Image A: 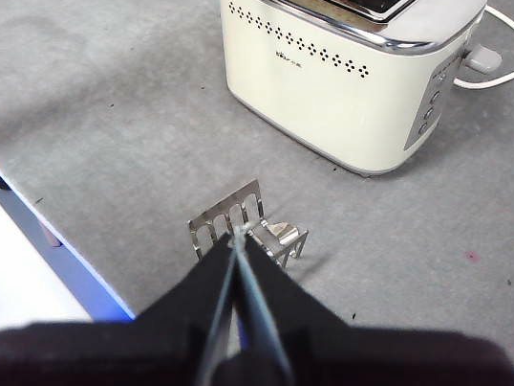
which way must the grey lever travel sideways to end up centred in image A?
left
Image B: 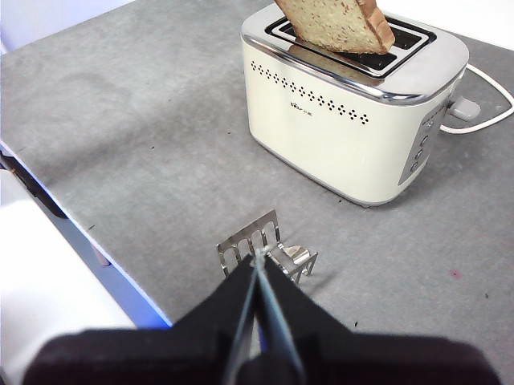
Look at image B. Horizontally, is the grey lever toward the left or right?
right
